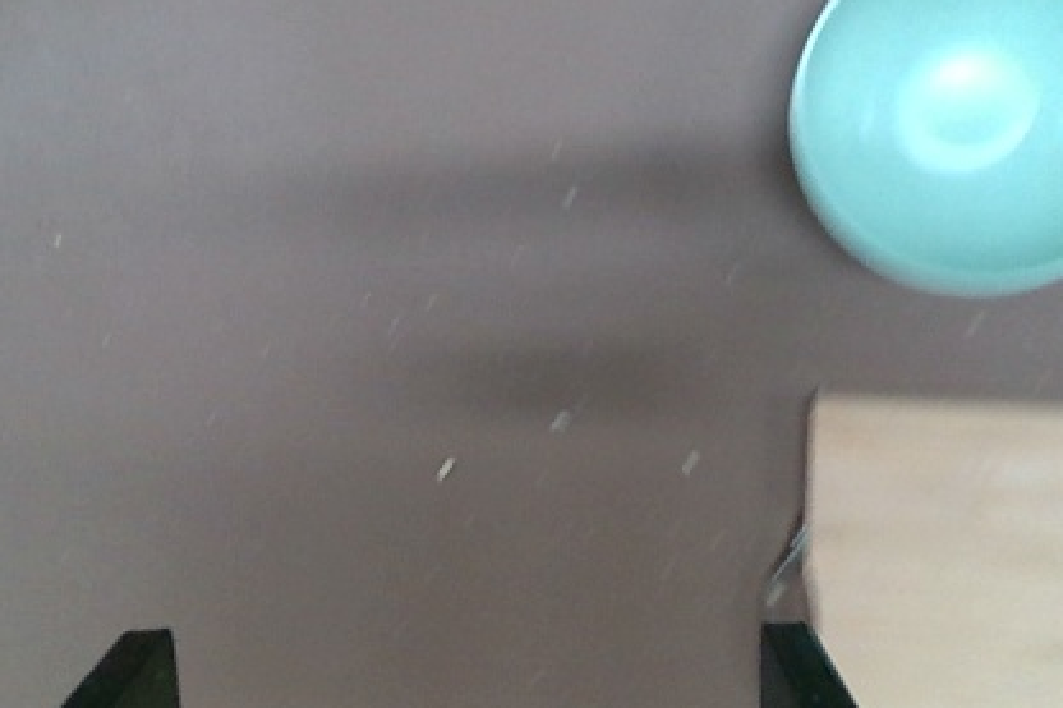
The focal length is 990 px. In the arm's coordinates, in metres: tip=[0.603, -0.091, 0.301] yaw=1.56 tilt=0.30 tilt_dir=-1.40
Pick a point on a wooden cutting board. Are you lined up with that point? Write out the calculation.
Wooden cutting board: at (1061, 594)
Spot straight below the gripper: (701, 306)
Offset right in the picture ≈ 0.154 m
Offset up in the picture ≈ -0.115 m
Picture right, in the arm's axes = (cos(yaw), sin(yaw)) = (cos(1.56), sin(1.56)) = (0.011, 1.000)
Picture up, in the arm's axes = (-sin(yaw), cos(yaw)) = (-1.000, 0.011)
Move = offset right × picture right + offset up × picture up = 0.154 × (0.011, 1.000) + (-0.115) × (-1.000, 0.011) = (0.117, 0.153) m
New position = tip + move = (0.603, -0.091) + (0.117, 0.153) = (0.720, 0.062) m
Length of the move = √(0.117² + 0.153²) = 0.193 m
Lined up (within 0.02 m)? 0.193 ≥ 0.02, so no
